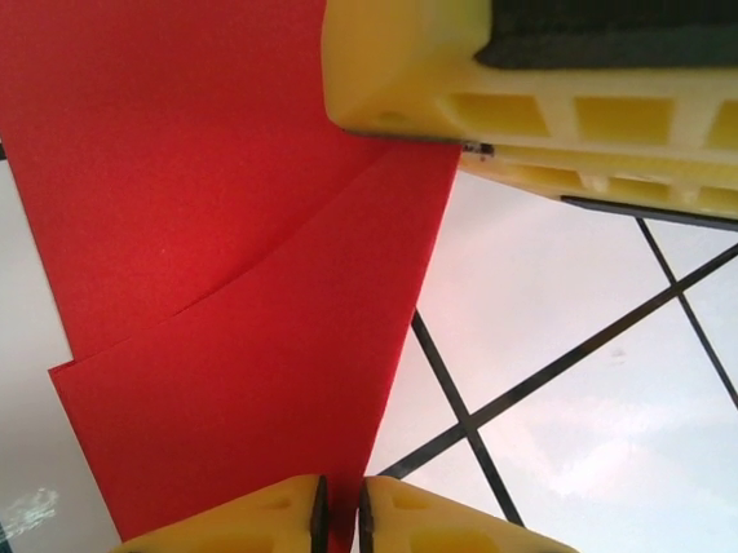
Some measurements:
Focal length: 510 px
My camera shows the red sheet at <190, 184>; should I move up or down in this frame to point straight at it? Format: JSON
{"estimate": "up"}
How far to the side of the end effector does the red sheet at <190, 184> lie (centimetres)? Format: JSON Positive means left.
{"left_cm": 3.4}
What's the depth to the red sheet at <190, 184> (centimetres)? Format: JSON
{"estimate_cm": 11.3}
